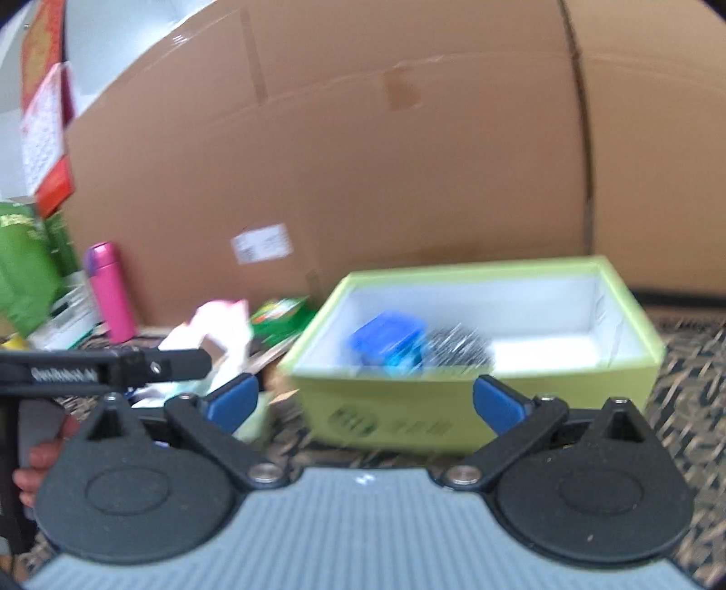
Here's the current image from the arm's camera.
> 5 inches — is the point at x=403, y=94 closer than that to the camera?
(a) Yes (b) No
b
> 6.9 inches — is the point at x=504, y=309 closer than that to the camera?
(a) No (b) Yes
a
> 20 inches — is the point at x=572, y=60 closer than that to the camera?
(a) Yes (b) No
a
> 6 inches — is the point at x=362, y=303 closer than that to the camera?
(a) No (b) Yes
a
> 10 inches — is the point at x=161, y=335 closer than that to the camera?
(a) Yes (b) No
b
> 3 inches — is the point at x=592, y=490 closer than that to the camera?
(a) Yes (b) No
a
